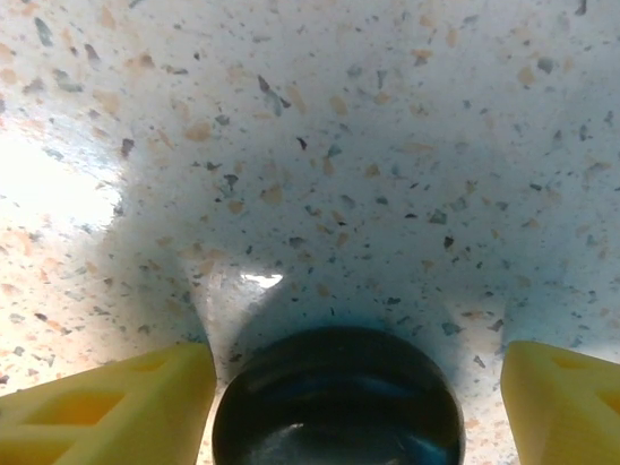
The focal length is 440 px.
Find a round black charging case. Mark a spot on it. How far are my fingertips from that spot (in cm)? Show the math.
Where the fingertips would meet: pixel (354, 362), depth ≈ 9.3 cm
Round black charging case: pixel (332, 396), depth ≈ 7.5 cm
Forward = object depth - fingertip depth = 7.5 - 9.3 = -1.8 cm
Right of the fingertips ≈ -0.4 cm
Down from the fingertips ≈ -0.1 cm
Distance = sqrt(forward^2 + right^2 + down^2) = sqrt((-1.8)^2 + (-0.4)^2 + (-0.1)^2) = 1.8 cm
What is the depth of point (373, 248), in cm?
8.4
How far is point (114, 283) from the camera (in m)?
0.08
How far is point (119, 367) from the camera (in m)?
0.08
